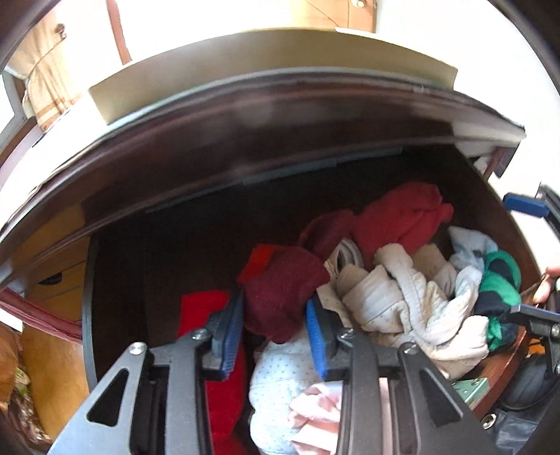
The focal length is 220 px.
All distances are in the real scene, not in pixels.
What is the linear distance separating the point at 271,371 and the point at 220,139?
0.411 feet

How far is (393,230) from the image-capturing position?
0.155 metres

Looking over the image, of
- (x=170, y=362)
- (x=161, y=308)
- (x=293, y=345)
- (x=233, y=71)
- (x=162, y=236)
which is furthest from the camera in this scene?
(x=162, y=236)

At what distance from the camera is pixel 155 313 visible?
0.158m

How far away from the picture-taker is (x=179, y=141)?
0.086 metres

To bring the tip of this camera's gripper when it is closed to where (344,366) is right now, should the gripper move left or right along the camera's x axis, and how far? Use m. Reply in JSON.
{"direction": "right", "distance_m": 0.025}

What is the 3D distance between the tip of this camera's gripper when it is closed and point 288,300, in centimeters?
3.3

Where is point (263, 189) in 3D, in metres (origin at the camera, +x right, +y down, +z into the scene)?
(-0.011, -0.051, 0.220)

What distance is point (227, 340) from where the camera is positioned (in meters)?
0.075

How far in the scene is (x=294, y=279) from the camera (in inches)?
3.97

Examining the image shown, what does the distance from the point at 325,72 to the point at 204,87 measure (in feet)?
0.208

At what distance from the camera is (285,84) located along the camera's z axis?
0.271ft

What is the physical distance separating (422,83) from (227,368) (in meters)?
0.206

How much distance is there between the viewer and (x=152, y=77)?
0.072 metres

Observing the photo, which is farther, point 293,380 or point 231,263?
point 231,263

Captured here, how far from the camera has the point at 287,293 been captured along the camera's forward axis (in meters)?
0.099

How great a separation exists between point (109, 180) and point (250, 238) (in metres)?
0.133

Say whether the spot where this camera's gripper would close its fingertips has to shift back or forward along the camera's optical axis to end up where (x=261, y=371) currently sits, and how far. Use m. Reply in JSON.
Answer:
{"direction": "back", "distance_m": 0.025}

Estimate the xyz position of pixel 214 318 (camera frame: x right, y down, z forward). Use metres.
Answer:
(-0.027, 0.035, 0.088)

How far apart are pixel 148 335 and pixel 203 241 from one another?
10.2cm

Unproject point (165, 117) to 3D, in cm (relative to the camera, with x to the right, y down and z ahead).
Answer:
(-4.8, -5.4, 7.5)

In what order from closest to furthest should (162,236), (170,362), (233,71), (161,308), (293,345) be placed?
(170,362) → (233,71) → (293,345) → (161,308) → (162,236)

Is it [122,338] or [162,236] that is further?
[162,236]

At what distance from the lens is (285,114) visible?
0.093 meters

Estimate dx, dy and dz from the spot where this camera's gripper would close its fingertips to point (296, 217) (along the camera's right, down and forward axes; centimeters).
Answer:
(2.1, -5.6, 7.3)

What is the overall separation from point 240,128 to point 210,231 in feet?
0.409

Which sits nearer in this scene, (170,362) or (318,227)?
(170,362)
